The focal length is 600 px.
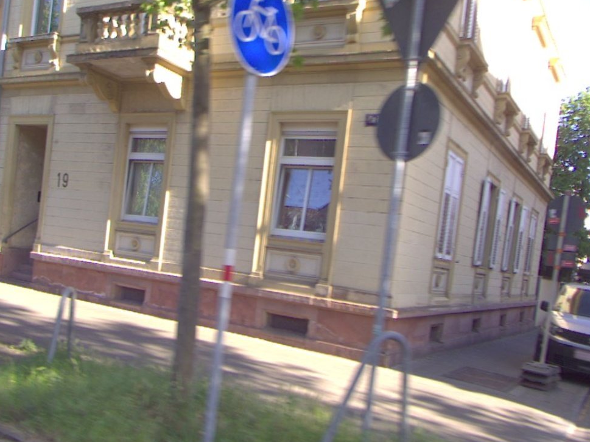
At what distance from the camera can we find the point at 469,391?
8360mm

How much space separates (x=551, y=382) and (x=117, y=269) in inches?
311

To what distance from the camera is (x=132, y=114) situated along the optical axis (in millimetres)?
11915

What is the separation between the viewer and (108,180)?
1209 centimetres

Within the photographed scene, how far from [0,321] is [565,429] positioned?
7787 millimetres

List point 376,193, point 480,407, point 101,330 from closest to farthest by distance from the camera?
point 480,407
point 101,330
point 376,193

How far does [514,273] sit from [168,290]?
37.3 ft

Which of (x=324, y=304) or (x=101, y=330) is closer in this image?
(x=101, y=330)

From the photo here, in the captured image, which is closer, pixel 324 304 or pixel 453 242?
pixel 324 304

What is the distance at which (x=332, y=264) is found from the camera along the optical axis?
385 inches

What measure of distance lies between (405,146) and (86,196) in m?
9.22

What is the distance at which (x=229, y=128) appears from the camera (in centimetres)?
1085

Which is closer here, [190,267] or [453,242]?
[190,267]

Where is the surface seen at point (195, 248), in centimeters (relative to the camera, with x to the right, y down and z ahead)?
(-77, 21, 458)

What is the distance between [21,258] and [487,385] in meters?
10.7

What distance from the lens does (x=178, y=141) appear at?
1134 cm

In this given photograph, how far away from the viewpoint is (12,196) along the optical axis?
44.6 feet

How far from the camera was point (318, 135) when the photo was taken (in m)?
10.3

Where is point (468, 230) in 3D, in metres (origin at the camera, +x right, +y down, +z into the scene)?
(3.59, 0.22, 12.98)

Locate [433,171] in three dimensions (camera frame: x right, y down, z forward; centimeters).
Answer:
(233, -80, 1055)

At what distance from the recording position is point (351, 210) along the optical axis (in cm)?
974

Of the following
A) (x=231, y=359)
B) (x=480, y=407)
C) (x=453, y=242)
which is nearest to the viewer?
(x=480, y=407)

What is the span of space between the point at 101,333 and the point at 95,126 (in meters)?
5.27
